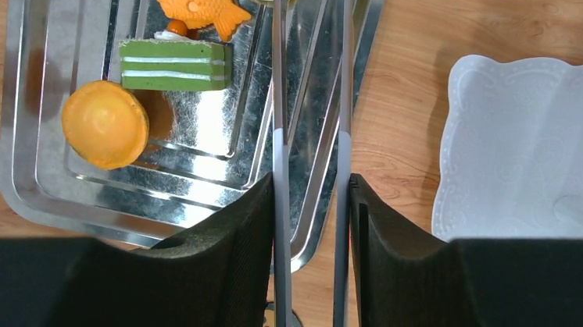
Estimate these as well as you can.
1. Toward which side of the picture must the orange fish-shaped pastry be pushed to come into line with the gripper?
Right
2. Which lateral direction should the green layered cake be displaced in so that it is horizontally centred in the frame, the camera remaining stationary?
Right
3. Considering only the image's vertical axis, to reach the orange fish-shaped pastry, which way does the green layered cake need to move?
Up
